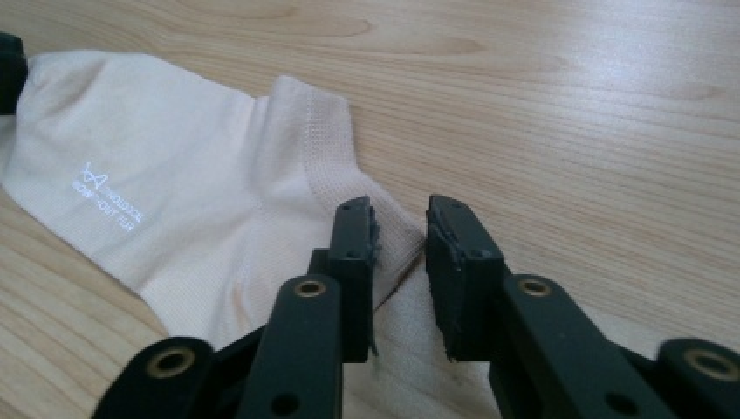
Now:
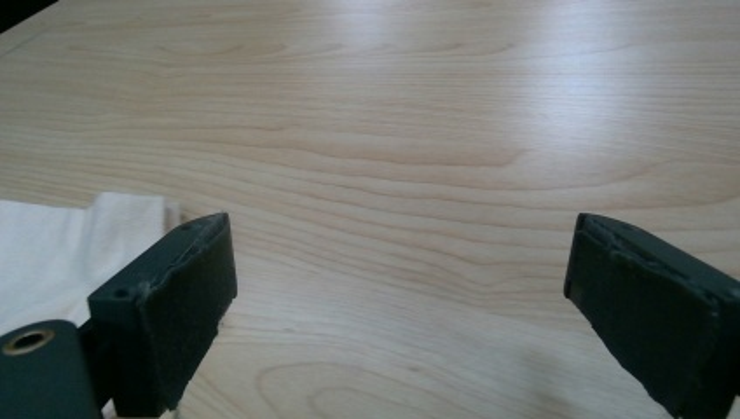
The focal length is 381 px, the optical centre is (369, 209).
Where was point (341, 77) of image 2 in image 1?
[484, 124]
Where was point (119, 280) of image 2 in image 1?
on the gripper
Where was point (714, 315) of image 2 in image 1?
on the gripper
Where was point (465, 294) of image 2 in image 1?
out of view
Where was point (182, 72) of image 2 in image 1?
[192, 48]
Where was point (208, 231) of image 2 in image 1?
on the gripper
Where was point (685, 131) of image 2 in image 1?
out of view
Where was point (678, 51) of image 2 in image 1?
out of view
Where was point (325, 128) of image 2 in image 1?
hidden
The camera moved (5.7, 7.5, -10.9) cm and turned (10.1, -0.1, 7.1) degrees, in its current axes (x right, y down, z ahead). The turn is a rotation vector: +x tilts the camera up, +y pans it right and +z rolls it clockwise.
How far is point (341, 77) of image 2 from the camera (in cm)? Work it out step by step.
In image 1: (484, 124)
Lens distortion: small
Corrected for the turn = (484, 124) rotated by (-10.1, 0.1, -7.1) degrees = (475, 179)
Parallax in x = 475 − 341 = 134 px
Pixels from centre = 475 − 369 = 106 px
Depth = (focal length × move right − pixels from centre × move ahead) / parallax = (381 × 5.7 − 106 × (-10.9)) / 134 = (2171.7 − (-1155.4)) / 134 = 3327.1 / 134 = 24.8 cm
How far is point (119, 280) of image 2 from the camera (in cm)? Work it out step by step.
In image 1: it moves with the camera, so can't triangulate
Depth ≈ 6.4 cm
